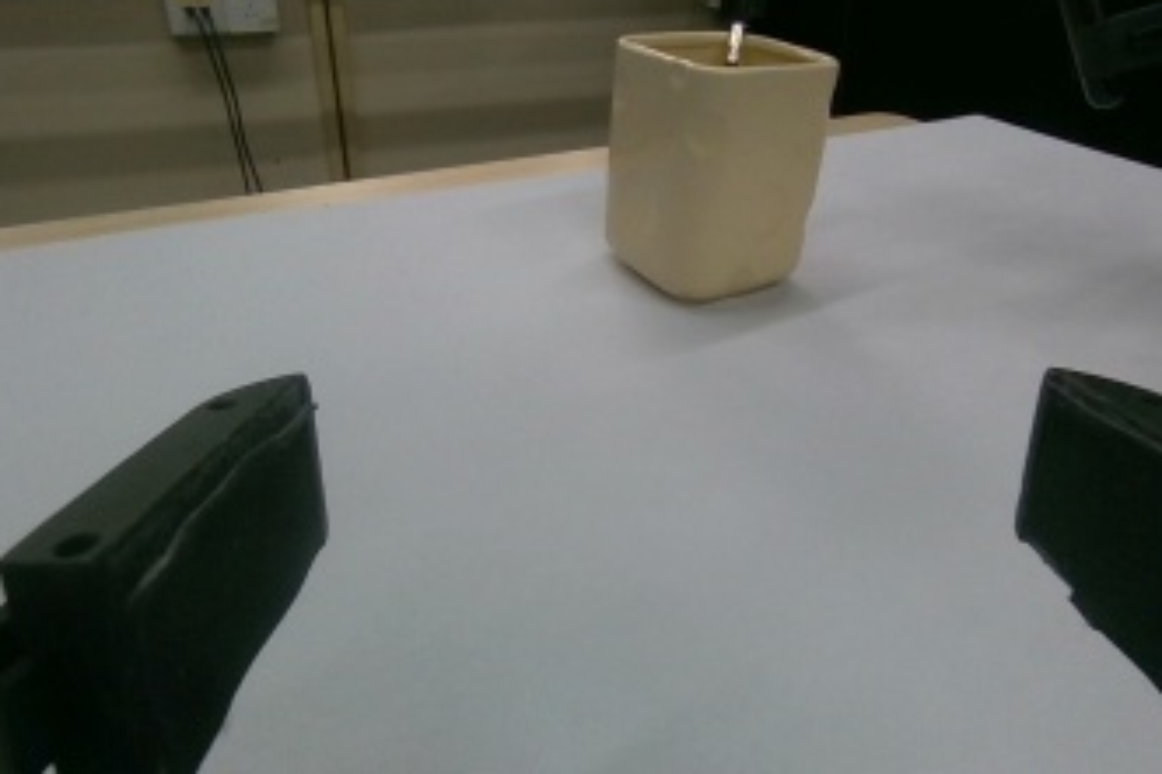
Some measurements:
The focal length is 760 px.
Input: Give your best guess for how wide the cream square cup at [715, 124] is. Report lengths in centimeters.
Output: 9.6
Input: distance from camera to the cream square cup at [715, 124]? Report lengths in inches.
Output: 12.2
